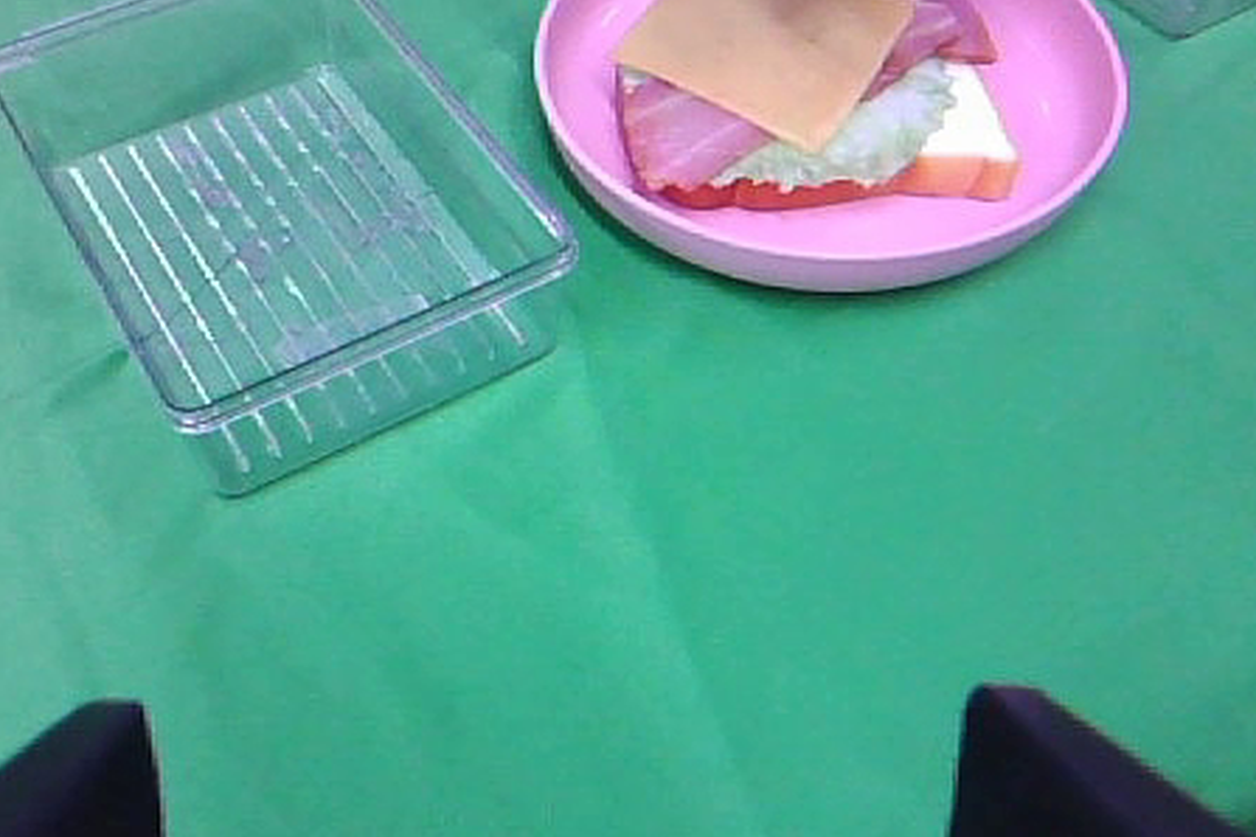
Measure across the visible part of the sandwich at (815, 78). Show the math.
Real size ≈ 13.4 cm
Opposite edges: (616, 78), (984, 78)
Apparent size = 984 - 616 = 368 px
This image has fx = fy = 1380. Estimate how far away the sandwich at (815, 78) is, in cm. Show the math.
Depth = focal length · real size / apparent size = 1380 · 13.4 / 368 = 50.2 cm
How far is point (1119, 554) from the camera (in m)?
0.41
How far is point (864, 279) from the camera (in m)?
0.46
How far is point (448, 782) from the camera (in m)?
0.37
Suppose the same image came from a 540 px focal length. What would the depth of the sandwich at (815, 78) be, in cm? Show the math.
Depth = focal length · real size / apparent size = 540 · 13.4 / 368 = 19.7 cm
